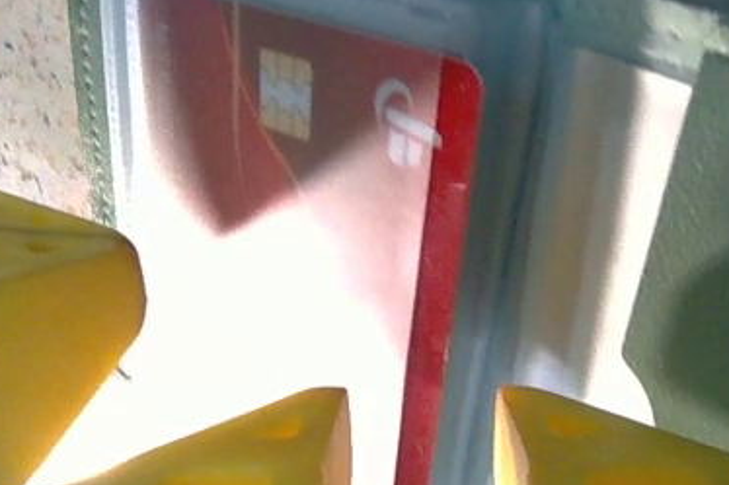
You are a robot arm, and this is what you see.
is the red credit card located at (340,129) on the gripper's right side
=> No
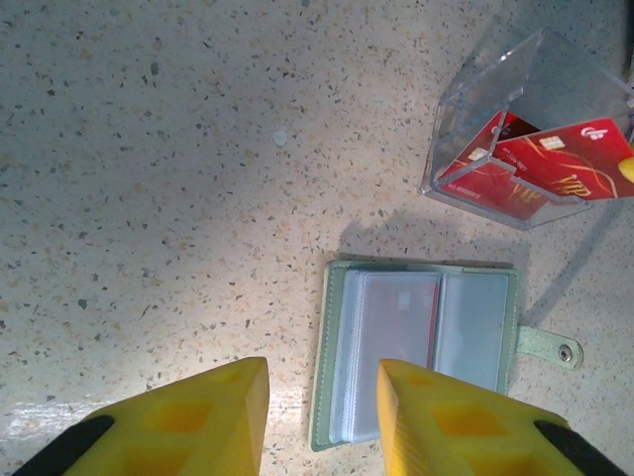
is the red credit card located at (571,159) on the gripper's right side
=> Yes
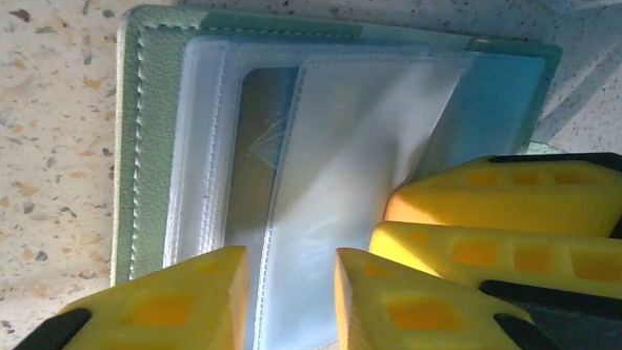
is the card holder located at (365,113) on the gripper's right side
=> Yes
